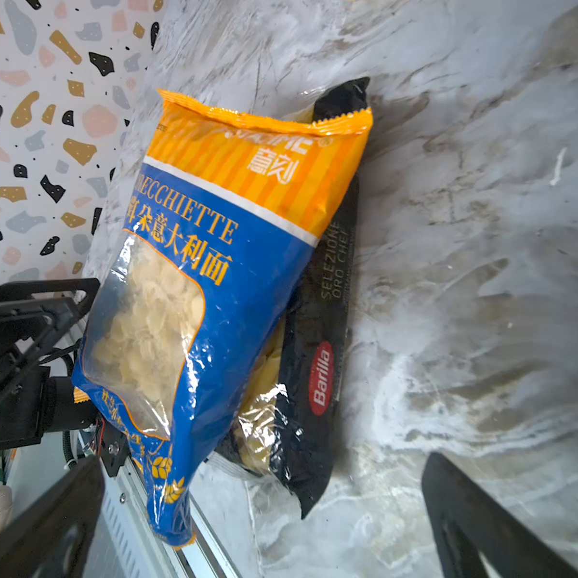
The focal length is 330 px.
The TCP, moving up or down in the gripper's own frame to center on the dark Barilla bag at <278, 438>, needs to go 73 mm down.
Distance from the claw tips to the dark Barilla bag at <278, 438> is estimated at 103 mm.
